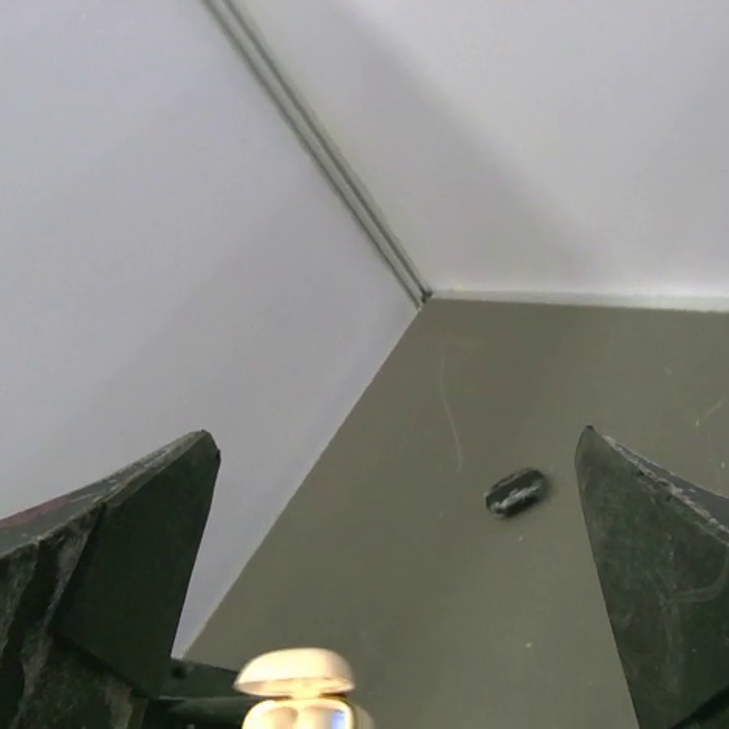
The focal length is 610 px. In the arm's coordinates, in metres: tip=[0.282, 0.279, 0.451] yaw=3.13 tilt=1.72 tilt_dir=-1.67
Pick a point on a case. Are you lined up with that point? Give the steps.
Case: pixel (296, 691)
Going straight down, the gripper lands: below the image
Error right in the image ≈ -0.115 m
Error up in the image ≈ 0.005 m
Image right, in the arm's axes = (cos(yaw), sin(yaw)) = (cos(3.13), sin(3.13)) = (-1.000, 0.012)
Image up, in the arm's axes = (-sin(yaw), cos(yaw)) = (-0.012, -1.000)
Move = error right × image right + error up × image up = -0.115 × (-1.000, 0.012) + 0.005 × (-0.012, -1.000) = (0.115, -0.006) m
Target = tip + move = (0.282, 0.279) + (0.115, -0.006) = (0.397, 0.273) m
Distance to move = √(0.115² + (-0.006)²) = 0.115 m
Lined up (within 0.02 m)? 0.115 ≥ 0.02, so no
